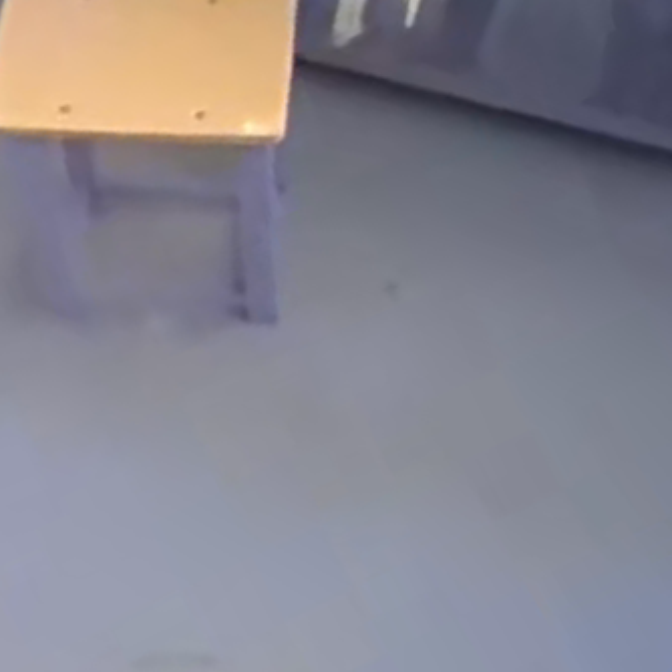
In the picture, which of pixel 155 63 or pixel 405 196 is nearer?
pixel 155 63

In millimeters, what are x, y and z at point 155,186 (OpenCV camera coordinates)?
(-244, -205, 1969)

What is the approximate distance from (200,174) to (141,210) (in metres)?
0.093

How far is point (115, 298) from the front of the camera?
1986mm

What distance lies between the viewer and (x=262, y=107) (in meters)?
1.616

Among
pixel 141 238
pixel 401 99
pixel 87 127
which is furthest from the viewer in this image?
pixel 401 99

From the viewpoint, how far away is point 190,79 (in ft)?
5.441

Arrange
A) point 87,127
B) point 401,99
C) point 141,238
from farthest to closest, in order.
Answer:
point 401,99 → point 141,238 → point 87,127

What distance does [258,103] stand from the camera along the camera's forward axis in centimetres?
162.2

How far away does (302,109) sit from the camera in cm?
217.0

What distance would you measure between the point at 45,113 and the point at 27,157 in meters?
0.368

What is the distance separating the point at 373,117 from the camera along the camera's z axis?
84.82 inches

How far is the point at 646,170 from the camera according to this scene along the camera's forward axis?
2.025 m

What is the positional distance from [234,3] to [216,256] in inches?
12.84

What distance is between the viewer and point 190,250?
1876 mm

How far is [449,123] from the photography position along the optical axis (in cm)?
212.3

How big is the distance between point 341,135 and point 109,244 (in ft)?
1.441

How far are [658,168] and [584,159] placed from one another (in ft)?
0.377

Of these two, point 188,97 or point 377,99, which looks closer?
point 188,97

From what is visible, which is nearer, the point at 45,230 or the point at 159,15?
the point at 159,15

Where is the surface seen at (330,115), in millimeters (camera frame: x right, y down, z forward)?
(-7, -335, 2168)

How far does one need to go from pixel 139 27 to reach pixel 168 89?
0.112m

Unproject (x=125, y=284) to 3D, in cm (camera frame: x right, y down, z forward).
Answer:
(-28.4, -7.0, 196.6)
